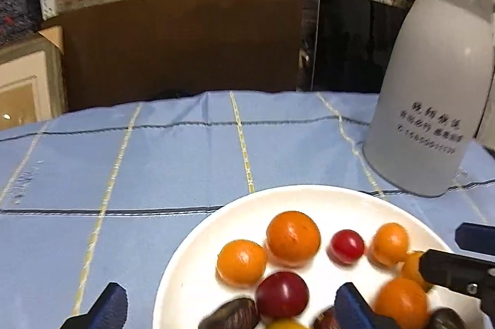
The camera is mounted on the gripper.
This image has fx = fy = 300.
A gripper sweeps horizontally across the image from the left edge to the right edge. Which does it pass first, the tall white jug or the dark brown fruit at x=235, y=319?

the dark brown fruit

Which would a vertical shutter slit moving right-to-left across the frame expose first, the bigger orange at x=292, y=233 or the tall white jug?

the tall white jug

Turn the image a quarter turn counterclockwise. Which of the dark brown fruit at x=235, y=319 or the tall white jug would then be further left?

the tall white jug

